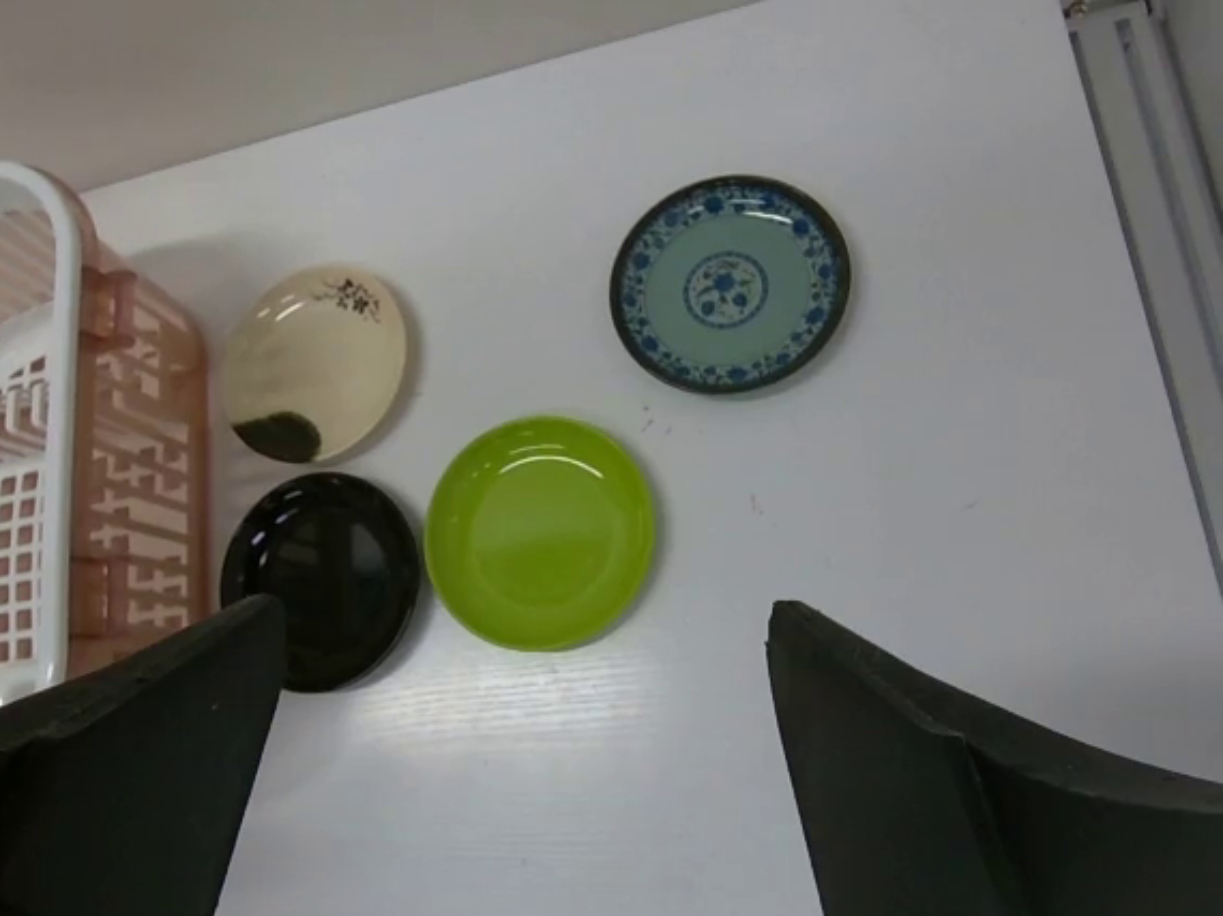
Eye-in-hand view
The answer for where the green plate seen at 543,513 is vertically in the image relative to the blue plate seen at 730,290 is down.
Horizontal move in the image needed to bring the blue plate seen at 730,290 to the green plate seen at 543,513: left.
compared to the green plate seen at 543,513, the cream plate seen at 314,363 is more to the left in this shot.
